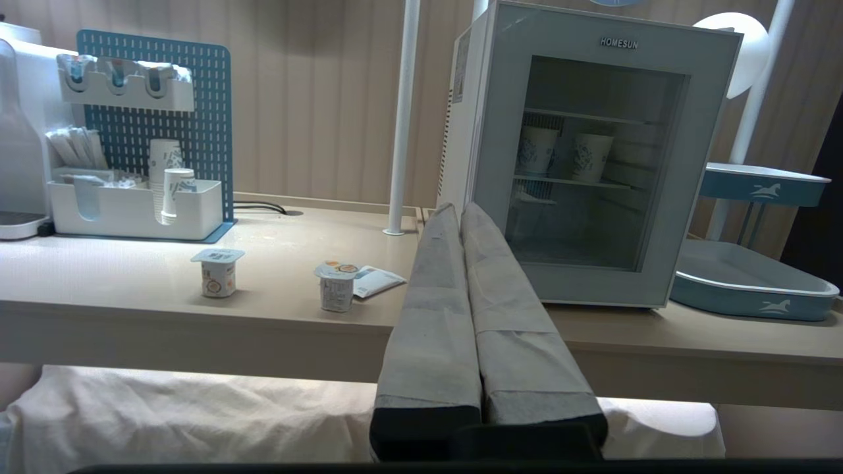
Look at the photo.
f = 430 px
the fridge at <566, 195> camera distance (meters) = 0.938
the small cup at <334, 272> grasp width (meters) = 0.050
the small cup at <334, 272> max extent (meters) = 0.073
